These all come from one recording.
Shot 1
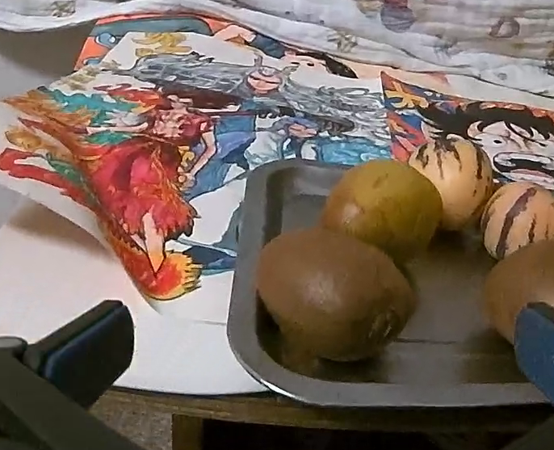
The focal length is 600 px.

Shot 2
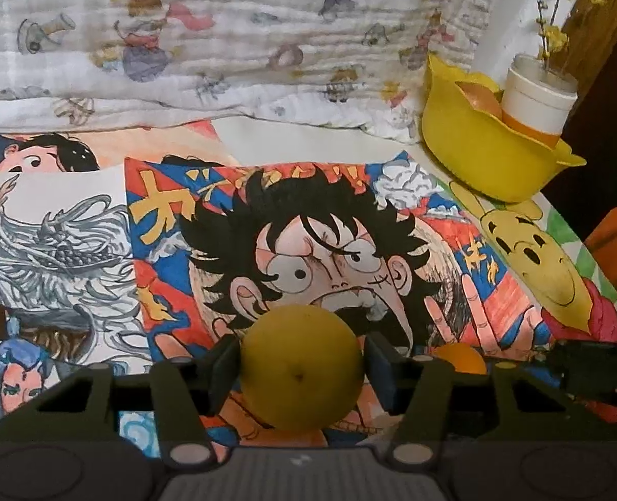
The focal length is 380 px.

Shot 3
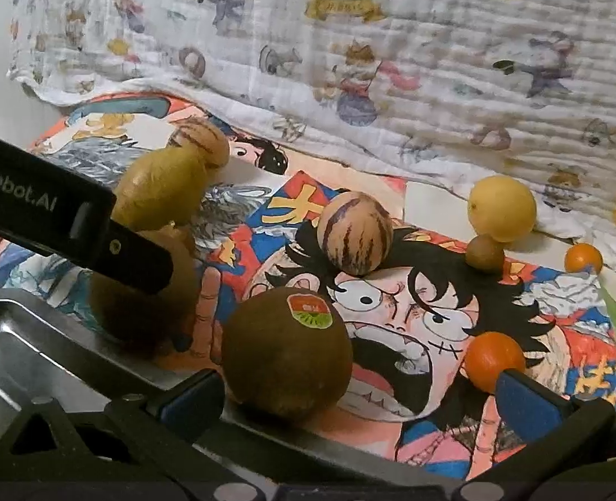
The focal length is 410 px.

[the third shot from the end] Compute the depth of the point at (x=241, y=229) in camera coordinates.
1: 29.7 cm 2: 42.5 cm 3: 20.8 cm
1
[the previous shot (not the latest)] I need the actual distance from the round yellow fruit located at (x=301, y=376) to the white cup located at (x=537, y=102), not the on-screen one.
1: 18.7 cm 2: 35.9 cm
2
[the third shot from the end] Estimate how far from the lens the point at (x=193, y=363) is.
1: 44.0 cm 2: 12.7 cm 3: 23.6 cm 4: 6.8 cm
3
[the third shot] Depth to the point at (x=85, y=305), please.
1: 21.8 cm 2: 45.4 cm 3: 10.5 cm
1
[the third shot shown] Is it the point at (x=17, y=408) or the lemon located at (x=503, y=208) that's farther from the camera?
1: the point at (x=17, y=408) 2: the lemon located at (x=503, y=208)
2
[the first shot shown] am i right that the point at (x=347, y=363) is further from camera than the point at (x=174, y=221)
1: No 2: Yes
1
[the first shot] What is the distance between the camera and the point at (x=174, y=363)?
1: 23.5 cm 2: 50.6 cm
1
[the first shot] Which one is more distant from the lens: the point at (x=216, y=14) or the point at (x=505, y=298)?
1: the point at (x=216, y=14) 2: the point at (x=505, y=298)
1
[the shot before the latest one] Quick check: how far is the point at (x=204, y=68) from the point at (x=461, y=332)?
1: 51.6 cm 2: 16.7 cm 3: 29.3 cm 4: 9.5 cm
3
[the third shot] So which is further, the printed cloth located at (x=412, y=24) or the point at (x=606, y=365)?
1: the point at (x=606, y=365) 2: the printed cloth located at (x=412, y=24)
2
